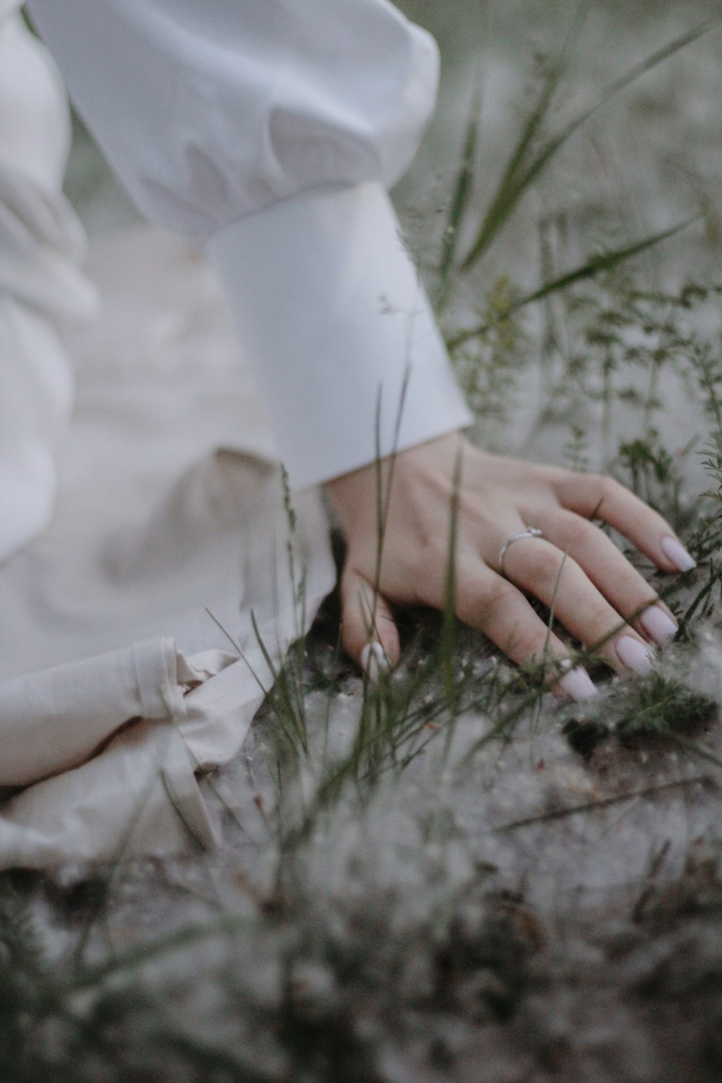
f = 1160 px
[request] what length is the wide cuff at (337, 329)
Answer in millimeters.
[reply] 123
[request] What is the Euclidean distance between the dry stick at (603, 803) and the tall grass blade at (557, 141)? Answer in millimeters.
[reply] 336
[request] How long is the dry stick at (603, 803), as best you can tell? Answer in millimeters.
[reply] 81
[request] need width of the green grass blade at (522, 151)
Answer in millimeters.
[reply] 7
